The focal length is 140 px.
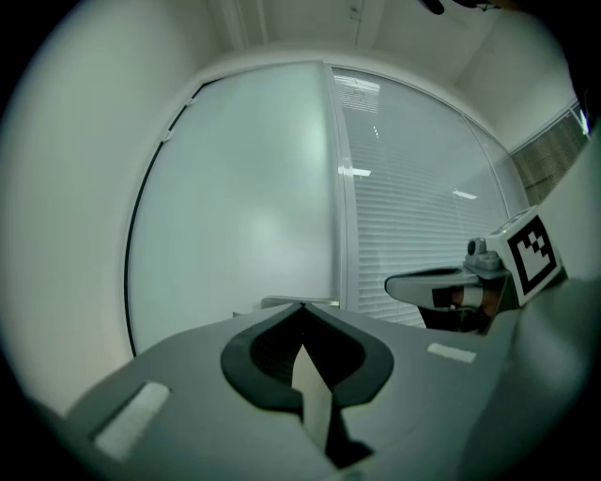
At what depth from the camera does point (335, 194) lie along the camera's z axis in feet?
1.25

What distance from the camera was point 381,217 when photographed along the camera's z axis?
1.252 ft

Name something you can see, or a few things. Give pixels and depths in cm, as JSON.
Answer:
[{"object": "door", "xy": [235, 208], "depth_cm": 38.6}]

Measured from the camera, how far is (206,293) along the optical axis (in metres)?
0.35

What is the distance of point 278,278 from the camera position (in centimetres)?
34.9

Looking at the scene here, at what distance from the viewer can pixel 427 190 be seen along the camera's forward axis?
40.5cm

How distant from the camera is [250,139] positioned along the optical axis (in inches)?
16.94

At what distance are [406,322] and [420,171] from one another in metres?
0.54

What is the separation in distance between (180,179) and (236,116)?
35.2 cm

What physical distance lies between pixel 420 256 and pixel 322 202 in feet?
1.16

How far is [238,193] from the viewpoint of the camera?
0.39 metres

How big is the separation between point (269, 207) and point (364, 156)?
35.4 cm

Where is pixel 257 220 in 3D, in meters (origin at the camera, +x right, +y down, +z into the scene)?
(-0.121, -0.051, 0.378)

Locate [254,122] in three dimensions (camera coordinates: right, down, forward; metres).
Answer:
(-0.187, -0.456, 0.448)

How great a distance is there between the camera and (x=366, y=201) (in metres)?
0.39
